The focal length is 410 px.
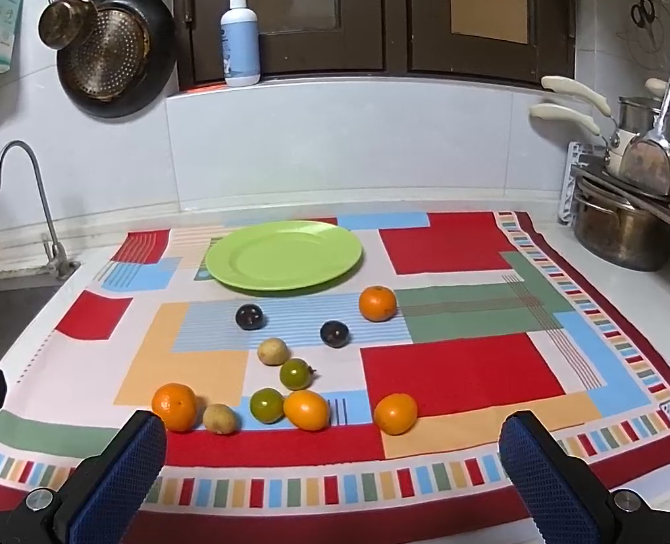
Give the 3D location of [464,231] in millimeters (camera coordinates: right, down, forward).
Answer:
(215, -68, 646)

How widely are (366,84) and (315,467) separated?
1.817ft

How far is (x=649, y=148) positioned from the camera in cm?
45.4

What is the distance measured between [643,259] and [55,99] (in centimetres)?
104.0

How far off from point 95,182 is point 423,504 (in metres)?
0.710

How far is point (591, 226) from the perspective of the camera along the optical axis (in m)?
0.582

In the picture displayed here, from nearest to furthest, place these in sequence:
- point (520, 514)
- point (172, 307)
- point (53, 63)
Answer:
point (520, 514)
point (172, 307)
point (53, 63)

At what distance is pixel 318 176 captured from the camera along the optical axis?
2.192 ft

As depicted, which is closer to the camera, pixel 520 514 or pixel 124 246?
pixel 520 514

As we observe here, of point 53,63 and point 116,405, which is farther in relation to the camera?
point 53,63

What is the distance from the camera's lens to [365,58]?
2.092 ft

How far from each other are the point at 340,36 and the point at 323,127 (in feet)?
0.579

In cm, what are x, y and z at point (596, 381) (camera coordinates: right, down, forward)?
(26.2, 10.6, 33.3)

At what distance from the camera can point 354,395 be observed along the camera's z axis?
0.342m

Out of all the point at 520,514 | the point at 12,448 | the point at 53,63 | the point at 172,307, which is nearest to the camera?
the point at 520,514

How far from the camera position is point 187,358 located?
38.9 centimetres

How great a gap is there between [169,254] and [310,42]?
43.1cm

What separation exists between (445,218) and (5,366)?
70.1cm

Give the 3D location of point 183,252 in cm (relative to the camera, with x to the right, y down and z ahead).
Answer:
(-24.3, -3.3, 62.1)

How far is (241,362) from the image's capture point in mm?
385

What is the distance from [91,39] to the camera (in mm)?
475

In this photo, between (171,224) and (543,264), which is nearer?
(543,264)

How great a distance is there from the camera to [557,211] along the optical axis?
2.313 ft
